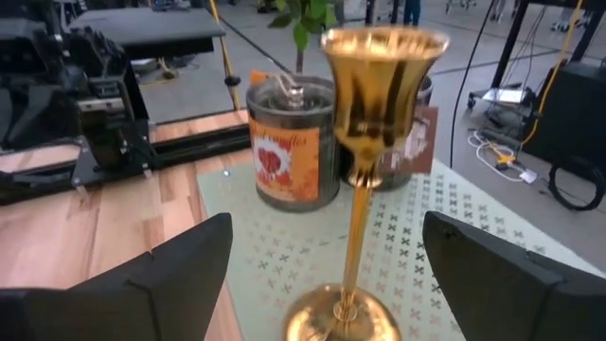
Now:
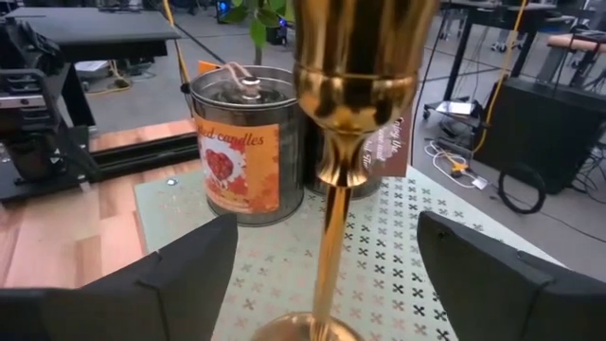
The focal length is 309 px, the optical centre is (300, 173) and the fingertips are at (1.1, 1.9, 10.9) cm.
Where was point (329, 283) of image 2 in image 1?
[354, 263]
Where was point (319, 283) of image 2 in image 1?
[348, 262]
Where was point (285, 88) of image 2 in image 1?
[326, 95]
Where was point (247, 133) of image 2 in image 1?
[293, 135]
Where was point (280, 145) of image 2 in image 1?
[320, 145]
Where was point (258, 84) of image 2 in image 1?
[302, 93]
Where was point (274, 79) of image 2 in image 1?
[316, 85]
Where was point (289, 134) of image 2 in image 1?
[328, 135]
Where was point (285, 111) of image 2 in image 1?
[325, 117]
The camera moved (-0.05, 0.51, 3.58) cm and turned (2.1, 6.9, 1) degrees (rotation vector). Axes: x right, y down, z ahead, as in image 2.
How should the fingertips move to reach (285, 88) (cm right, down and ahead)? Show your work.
In image 1: (326, 95)
Lens distortion: small
Without the rotation = (326, 95) rotated by (-2.1, -6.9, -1) degrees = (287, 107)
Shift in y = 107 - 88 = 19 px
Pixels from centre = 107 - 173 = -66 px
Depth = (focal length * move down - pixels from centre * move ahead) / shift = (309 * 0.51 - (-66) * 3.58) / 19 = (157.59 - (-236.28)) / 19 = 393.87 / 19 = 20.7 cm
Right of the camera = (x - centre x) * depth / focal length = (285 - 300) * 20.7 / 309 = -1.0 cm
Down from the camera = (y - centre y) * depth / focal length = (88 - 173) * 20.7 / 309 = -5.7 cm
From the fingertips = (right, down, depth) - fingertips = (-1.0, -5.7, 20.7) - (1.1, 1.9, 10.9) = (-2.1, -7.6, 9.8) cm
Is that point where the fingertips would close? no
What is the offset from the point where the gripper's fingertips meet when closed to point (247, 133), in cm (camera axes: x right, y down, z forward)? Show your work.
In image 1: (293, 135)
Lens distortion: small
Without the rotation = (293, 135) rotated by (-2.1, -6.9, -1) degrees = (255, 147)
Shift in y = 147 - 133 = 14 px
Pixels from centre = 147 - 173 = -26 px
Depth = (focal length * move down - pixels from centre * move ahead) / shift = (309 * 0.51 - (-26) * 3.58) / 14 = (157.59 - (-93.08)) / 14 = 250.67 / 14 = 17.9 cm
Right of the camera = (x - centre x) * depth / focal length = (247 - 300) * 17.9 / 309 = -3.1 cm
Down from the camera = (y - centre y) * depth / focal length = (133 - 173) * 17.9 / 309 = -2.3 cm
From the fingertips = (right, down, depth) - fingertips = (-3.1, -2.3, 17.9) - (1.1, 1.9, 10.9) = (-4.2, -4.2, 7.0) cm
Is that point where the fingertips would close? no
